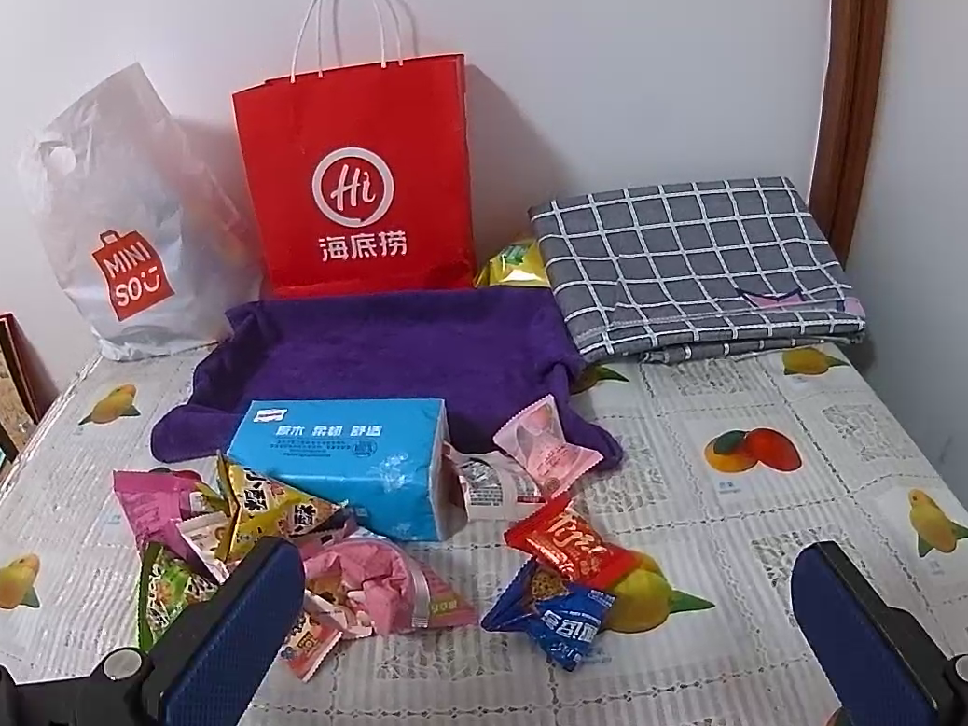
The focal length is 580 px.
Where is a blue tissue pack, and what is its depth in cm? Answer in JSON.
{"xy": [374, 457], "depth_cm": 35.6}
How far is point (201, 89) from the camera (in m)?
0.523
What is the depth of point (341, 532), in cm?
33.7
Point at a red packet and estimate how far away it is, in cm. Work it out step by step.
Location: (555, 533)
Edge pixels: (531, 514), (613, 584)
Size in pixels = sqrt((613 - 531)**2 + (584 - 514)**2) = 108 px
Real size ~ 7.0 cm
Distance from the camera = focal length * real size / size in pixels = 580 * 7.0 / 108 = 37.6 cm
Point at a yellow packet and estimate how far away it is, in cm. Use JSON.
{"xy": [518, 263], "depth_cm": 61.8}
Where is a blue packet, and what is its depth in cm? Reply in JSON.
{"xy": [539, 605], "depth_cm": 30.5}
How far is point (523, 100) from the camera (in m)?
0.604
